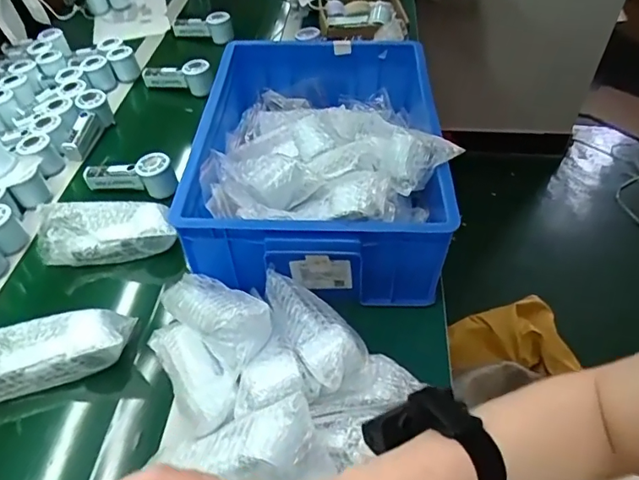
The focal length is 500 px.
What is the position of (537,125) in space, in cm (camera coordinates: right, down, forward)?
(94.6, -49.8, 219.2)

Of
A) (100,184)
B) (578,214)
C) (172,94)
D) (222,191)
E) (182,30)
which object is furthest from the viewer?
(578,214)

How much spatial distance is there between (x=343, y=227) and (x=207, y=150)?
0.250m

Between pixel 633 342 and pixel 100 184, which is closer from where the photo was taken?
pixel 100 184

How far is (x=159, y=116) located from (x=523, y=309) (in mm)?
1116

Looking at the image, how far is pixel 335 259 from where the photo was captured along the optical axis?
0.637 m

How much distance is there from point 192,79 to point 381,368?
766 mm

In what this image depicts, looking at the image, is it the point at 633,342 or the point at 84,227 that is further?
the point at 633,342

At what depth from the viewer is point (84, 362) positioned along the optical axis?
2.035 feet

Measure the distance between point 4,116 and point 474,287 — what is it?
5.391ft

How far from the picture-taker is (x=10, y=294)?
806mm

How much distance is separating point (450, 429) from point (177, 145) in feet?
3.443

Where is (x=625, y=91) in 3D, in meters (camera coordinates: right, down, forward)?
(1.254, -0.607, 2.063)

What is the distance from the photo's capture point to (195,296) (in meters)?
0.611

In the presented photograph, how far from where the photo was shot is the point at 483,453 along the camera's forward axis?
0.990 ft

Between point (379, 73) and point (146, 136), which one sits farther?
point (146, 136)

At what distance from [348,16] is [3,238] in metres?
0.849

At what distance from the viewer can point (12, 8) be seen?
116.0 cm

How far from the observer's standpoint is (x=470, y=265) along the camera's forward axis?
1.952 m

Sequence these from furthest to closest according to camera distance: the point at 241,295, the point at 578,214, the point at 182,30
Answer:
the point at 578,214 → the point at 182,30 → the point at 241,295

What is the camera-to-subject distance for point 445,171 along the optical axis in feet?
2.147

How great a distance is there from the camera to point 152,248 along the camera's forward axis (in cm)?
76.5

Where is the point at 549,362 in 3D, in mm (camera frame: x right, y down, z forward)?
(633, 336, 1387)
